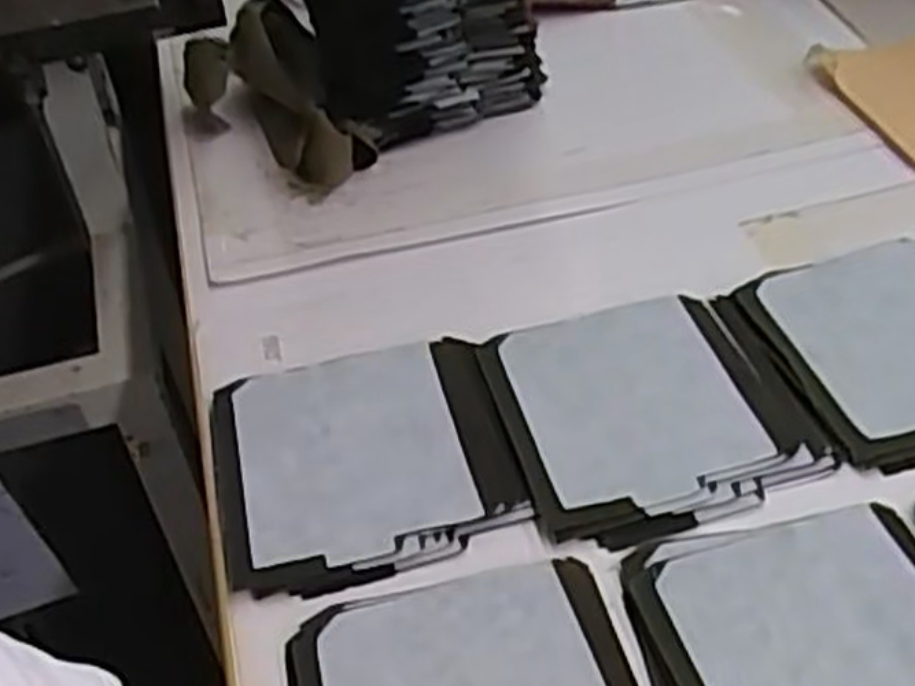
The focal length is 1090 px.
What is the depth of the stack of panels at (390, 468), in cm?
53.1
